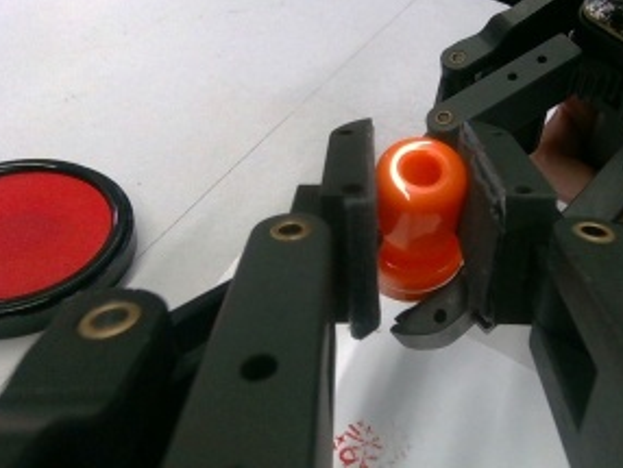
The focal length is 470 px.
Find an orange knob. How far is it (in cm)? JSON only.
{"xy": [419, 166], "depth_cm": 10.5}
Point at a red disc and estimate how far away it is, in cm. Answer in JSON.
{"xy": [16, 231], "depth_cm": 15.8}
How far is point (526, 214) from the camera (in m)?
0.082
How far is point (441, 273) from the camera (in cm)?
10.7
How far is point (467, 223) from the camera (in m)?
0.101
